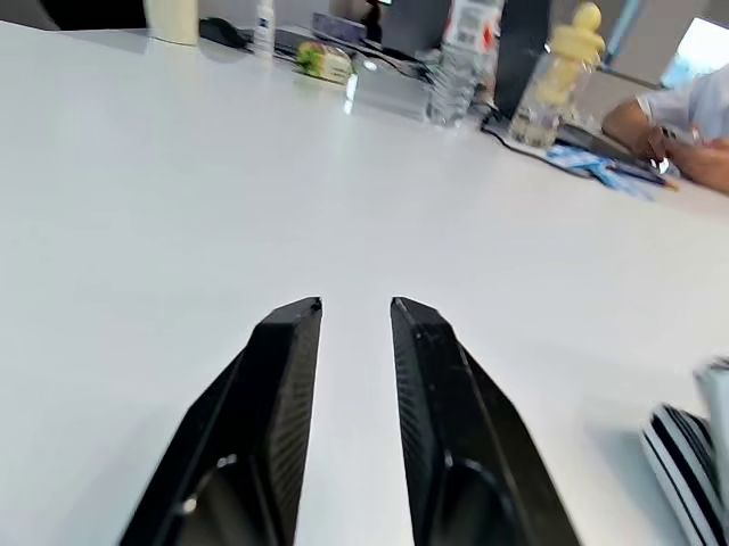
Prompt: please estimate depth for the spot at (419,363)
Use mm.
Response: 65mm

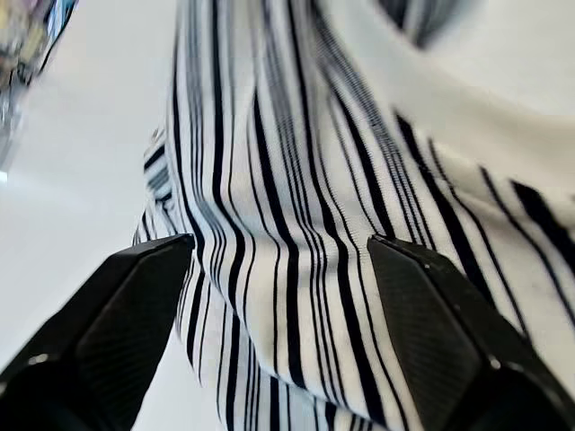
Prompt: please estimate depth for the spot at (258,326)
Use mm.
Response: 120mm

